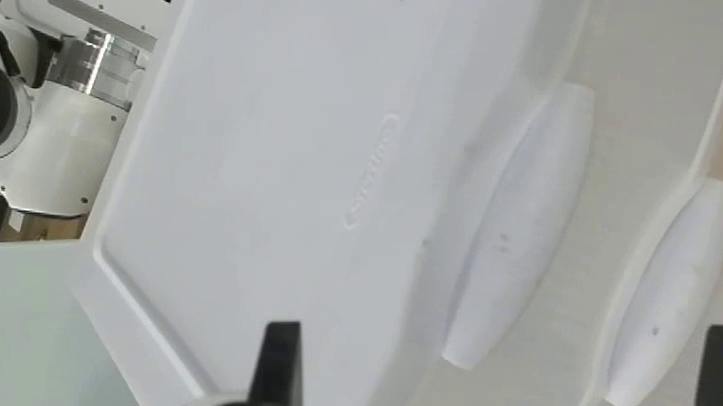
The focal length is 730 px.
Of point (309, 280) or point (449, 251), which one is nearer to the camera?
point (449, 251)

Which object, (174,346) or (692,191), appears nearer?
(692,191)

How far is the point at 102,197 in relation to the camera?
0.477 m

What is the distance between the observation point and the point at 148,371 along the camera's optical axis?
1.097ft

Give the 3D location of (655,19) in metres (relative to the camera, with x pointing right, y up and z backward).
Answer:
(0.090, 0.056, -0.230)

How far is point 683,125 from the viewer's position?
0.803 feet

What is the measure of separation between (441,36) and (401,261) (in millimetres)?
76

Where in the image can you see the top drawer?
(573,227)

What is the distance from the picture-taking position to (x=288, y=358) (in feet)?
0.446

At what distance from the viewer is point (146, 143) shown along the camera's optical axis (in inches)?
17.70

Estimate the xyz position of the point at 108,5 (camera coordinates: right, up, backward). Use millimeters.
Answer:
(-254, 198, -761)

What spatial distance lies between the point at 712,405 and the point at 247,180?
22.7cm

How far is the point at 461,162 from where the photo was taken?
0.210 metres

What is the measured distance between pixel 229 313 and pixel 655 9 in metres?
0.193

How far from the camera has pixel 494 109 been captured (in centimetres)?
20.7

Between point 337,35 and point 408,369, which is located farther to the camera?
point 337,35

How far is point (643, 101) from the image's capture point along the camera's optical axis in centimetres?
23.3

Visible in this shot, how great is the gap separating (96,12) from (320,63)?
527 mm
